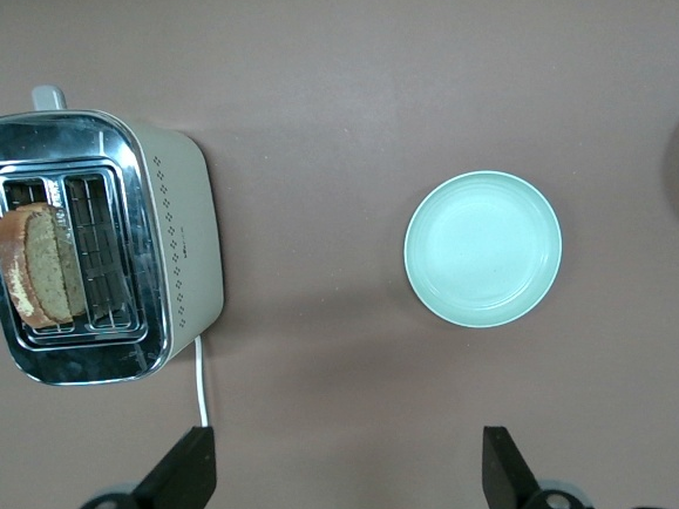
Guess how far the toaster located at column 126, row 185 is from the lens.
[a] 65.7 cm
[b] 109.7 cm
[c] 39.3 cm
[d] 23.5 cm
c

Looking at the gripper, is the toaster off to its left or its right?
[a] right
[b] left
b

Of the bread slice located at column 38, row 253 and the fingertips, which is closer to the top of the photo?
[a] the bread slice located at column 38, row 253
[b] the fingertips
a

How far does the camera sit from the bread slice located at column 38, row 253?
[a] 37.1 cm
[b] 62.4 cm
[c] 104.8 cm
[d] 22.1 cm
a

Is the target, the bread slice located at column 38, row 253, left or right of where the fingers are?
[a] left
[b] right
a

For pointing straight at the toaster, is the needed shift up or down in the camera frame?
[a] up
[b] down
a

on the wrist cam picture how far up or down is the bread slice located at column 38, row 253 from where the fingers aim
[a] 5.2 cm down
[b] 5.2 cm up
b

